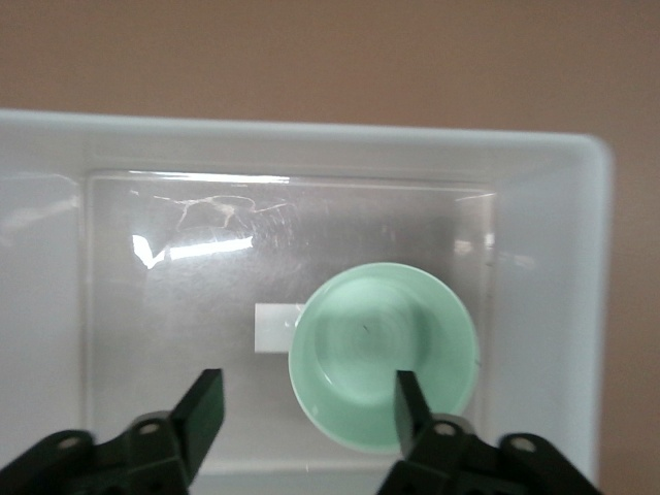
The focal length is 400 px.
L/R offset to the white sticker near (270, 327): Left 3.5 cm
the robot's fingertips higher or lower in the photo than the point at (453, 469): Higher
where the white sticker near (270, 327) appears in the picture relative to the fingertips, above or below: Above
